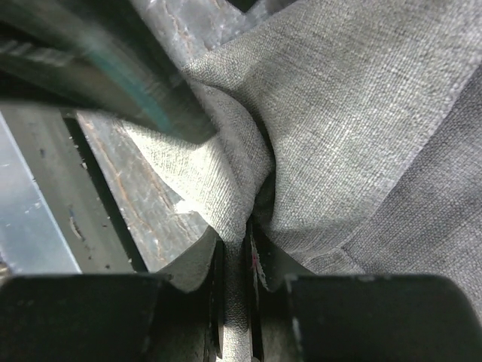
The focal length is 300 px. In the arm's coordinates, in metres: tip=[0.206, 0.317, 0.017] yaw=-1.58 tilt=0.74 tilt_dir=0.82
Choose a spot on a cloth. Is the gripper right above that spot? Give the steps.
Cloth: pixel (327, 99)
Spot straight below the gripper: (239, 220)
Gap right in the image ≈ 0.039 m
Gap up in the image ≈ 0.063 m
Image right, in the arm's axes = (cos(yaw), sin(yaw)) = (cos(-1.58), sin(-1.58)) = (-0.009, -1.000)
Image up, in the arm's axes = (-sin(yaw), cos(yaw)) = (1.000, -0.009)
Move = gap right × image right + gap up × image up = 0.039 × (-0.009, -1.000) + 0.063 × (1.000, -0.009) = (0.063, -0.040) m
Goal = tip + move = (0.206, 0.317) + (0.063, -0.040) = (0.269, 0.277) m
Distance to move = √(0.063² + (-0.040)²) = 0.075 m
Lined up (within 0.02 m)? 0.075 ≥ 0.02, so no
